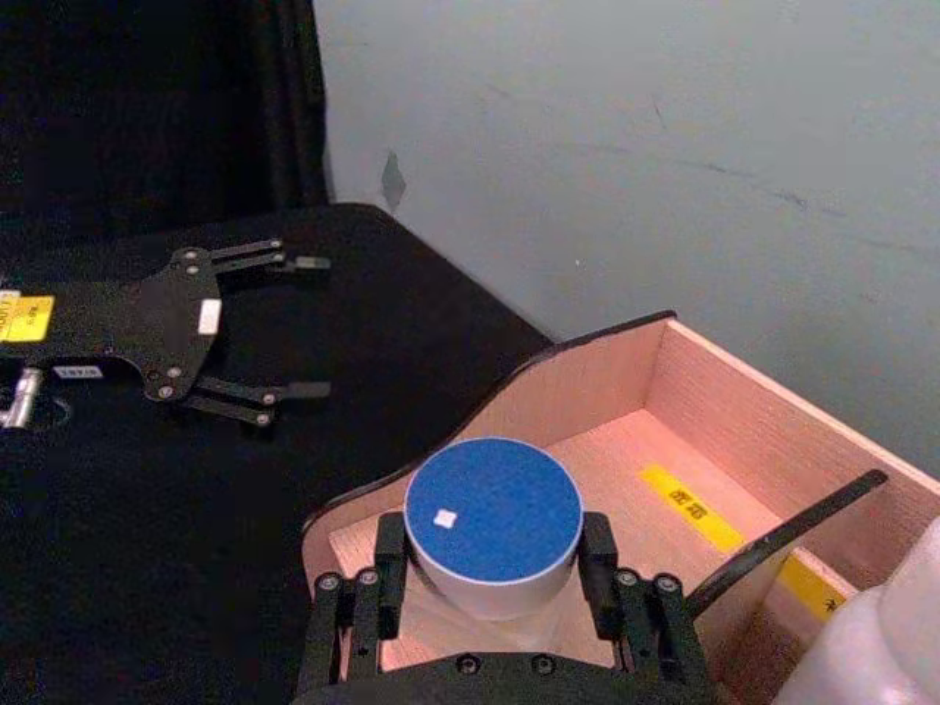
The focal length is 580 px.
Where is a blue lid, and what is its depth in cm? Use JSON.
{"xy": [491, 503], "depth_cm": 15.2}
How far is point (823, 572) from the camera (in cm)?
17.4
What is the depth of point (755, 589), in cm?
18.2
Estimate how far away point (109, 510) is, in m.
0.341
